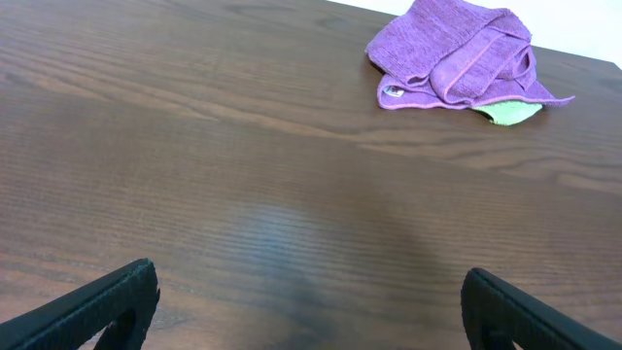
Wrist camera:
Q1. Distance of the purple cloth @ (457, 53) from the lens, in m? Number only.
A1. 0.386

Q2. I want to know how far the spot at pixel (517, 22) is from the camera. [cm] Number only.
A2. 40.5

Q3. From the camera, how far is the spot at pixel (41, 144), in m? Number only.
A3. 0.258

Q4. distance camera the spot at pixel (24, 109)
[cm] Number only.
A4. 27.8

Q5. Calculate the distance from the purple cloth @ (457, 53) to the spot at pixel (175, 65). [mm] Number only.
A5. 336

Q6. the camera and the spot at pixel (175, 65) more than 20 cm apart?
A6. yes

